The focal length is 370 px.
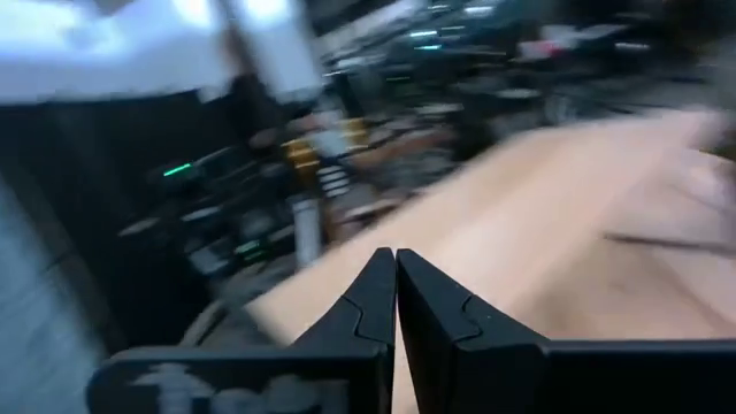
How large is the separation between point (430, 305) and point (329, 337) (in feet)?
0.072

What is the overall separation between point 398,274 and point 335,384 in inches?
2.30

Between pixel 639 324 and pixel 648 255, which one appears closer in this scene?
pixel 639 324

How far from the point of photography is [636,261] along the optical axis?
417 mm

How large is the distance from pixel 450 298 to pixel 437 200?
331mm

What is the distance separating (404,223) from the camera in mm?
366

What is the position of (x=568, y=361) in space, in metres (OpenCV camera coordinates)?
(0.019, 0.014, 0.034)

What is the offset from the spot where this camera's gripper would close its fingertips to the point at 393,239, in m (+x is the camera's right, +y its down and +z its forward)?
(0.014, 0.012, 0.226)

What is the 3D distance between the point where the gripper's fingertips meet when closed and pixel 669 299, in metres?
0.371

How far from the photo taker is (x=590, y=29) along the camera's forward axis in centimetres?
304.8

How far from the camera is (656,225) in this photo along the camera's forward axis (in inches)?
18.28

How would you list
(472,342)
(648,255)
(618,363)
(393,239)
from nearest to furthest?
(618,363) → (472,342) → (393,239) → (648,255)

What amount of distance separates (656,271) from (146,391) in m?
0.484

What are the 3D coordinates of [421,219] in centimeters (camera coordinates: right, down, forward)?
(5.2, 1.3, 36.2)

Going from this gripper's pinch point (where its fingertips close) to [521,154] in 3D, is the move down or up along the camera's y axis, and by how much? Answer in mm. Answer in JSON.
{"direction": "up", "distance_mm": 80}

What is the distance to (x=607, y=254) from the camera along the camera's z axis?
449mm

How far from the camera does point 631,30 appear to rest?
3.064 metres

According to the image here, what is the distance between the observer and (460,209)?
1.147 feet

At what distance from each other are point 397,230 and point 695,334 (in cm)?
26.0

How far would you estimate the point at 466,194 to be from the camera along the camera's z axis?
0.384 meters

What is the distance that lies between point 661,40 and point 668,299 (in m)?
3.690

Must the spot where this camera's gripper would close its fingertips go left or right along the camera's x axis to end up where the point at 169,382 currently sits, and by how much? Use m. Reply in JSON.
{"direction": "left", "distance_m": 0.029}

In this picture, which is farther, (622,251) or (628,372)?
(622,251)

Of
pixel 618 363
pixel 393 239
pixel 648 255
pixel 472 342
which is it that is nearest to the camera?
pixel 618 363

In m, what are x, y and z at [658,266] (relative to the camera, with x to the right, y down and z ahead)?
(0.312, 0.065, 0.397)

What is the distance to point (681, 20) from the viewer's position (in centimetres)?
291.2
